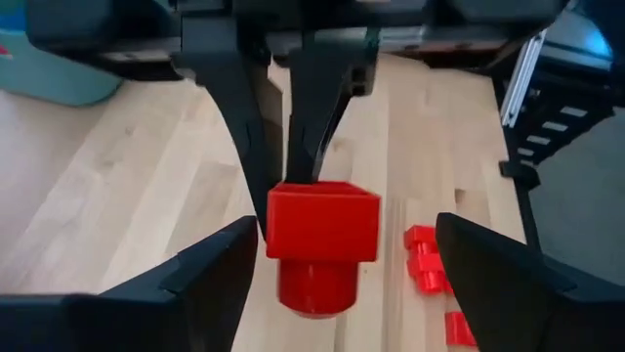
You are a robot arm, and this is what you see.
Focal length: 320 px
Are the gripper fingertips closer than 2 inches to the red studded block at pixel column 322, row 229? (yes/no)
yes
